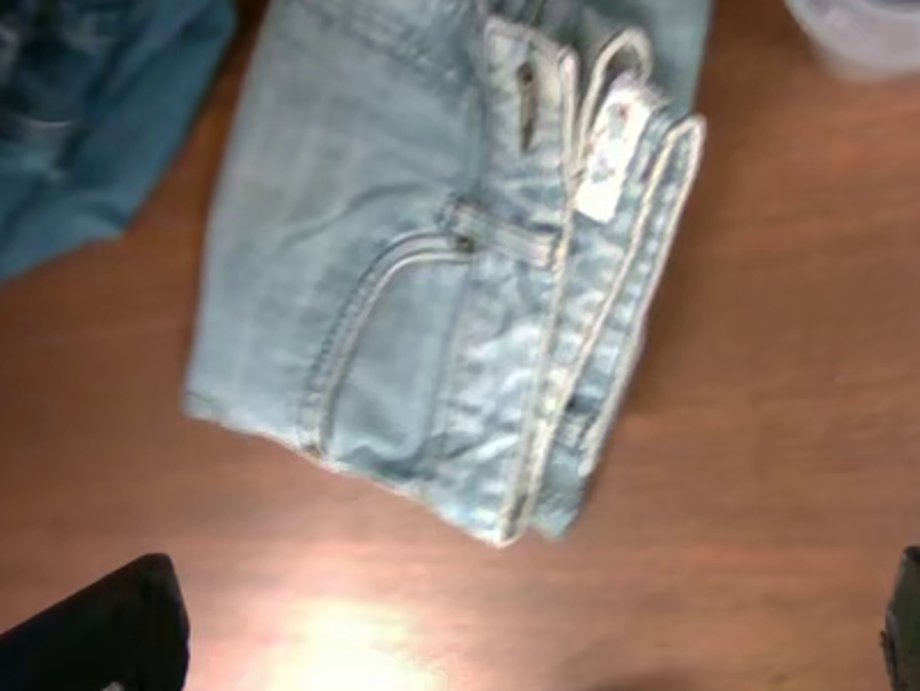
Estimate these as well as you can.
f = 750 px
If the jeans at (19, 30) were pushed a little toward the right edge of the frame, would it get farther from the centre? no
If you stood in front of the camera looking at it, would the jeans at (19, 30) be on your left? no
